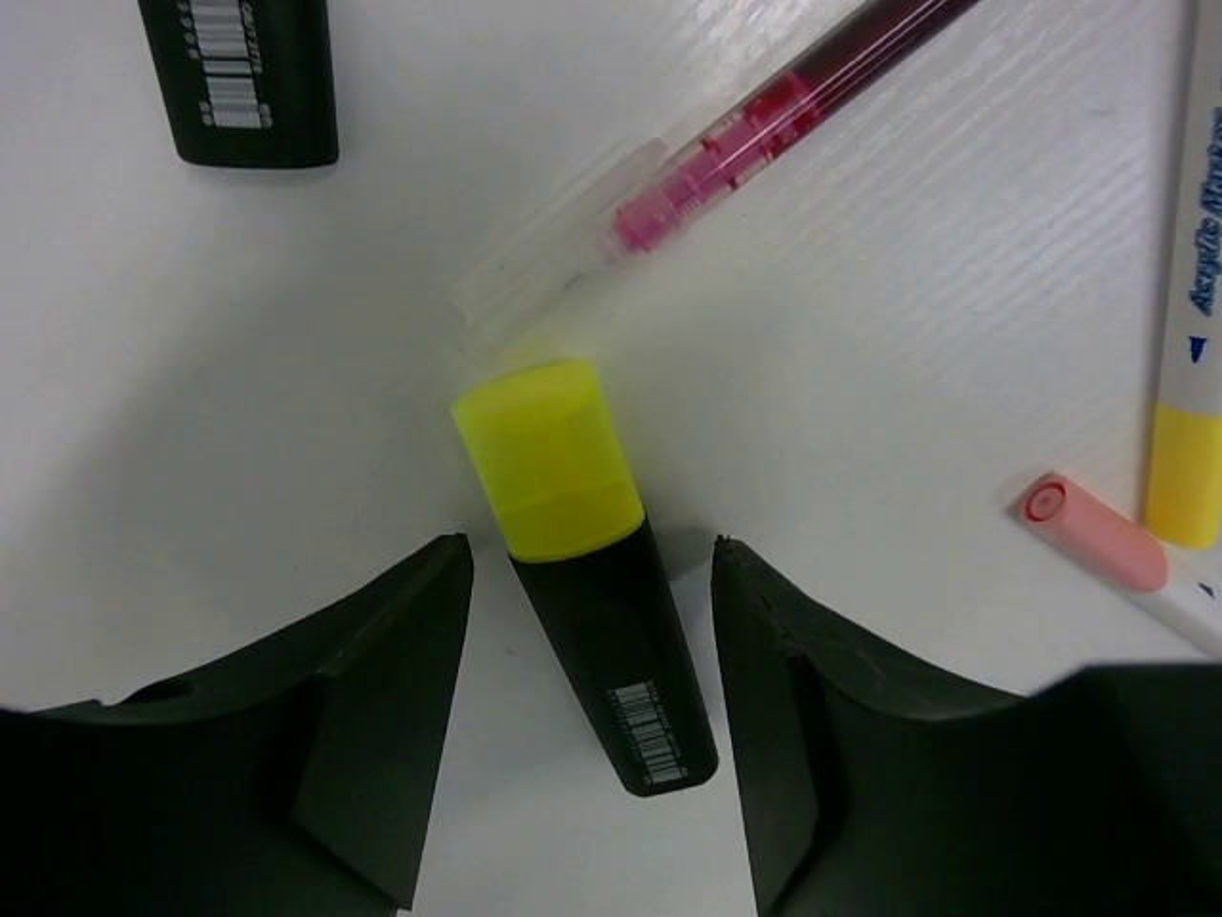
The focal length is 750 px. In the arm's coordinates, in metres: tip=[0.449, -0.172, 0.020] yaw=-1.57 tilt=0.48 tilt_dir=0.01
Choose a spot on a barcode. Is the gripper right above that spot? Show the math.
Barcode: at (218, 33)
Spot straight below the gripper: (584, 552)
Gap right in the image ≈ -0.048 m
Gap up in the image ≈ 0.090 m
Image right, in the arm's axes = (cos(yaw), sin(yaw)) = (cos(-1.57), sin(-1.57)) = (0.001, -1.000)
Image up, in the arm's axes = (-sin(yaw), cos(yaw)) = (1.000, 0.001)
Move = gap right × image right + gap up × image up = -0.048 × (0.001, -1.000) + 0.090 × (1.000, 0.001) = (0.090, 0.048) m
New position = tip + move = (0.449, -0.172) + (0.090, 0.048) = (0.539, -0.124) m
Length of the move = √(0.090² + 0.048²) = 0.102 m
Lined up (within 0.02 m)? 0.102 ≥ 0.02, so no
